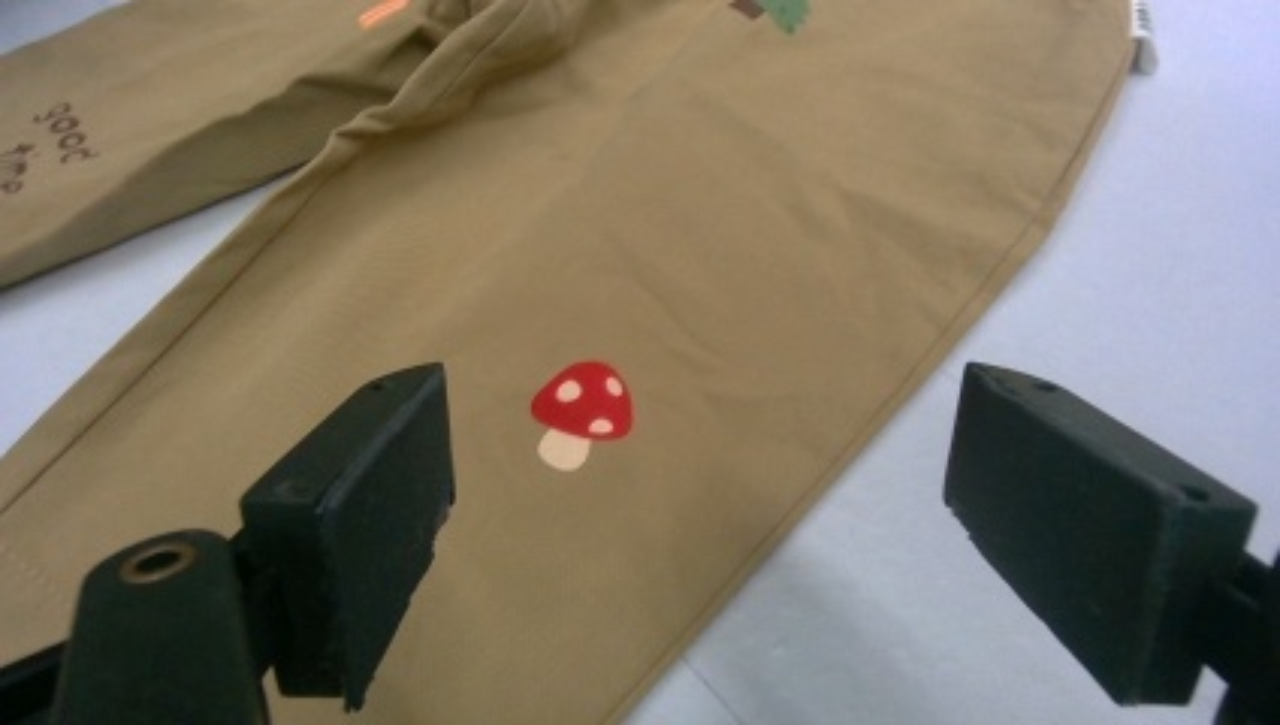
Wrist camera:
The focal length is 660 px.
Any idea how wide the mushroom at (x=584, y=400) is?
It measures about 24 millimeters.

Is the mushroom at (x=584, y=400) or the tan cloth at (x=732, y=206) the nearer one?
The mushroom, it seems.

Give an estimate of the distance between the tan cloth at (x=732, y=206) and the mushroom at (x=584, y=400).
Roughly 75 millimeters.

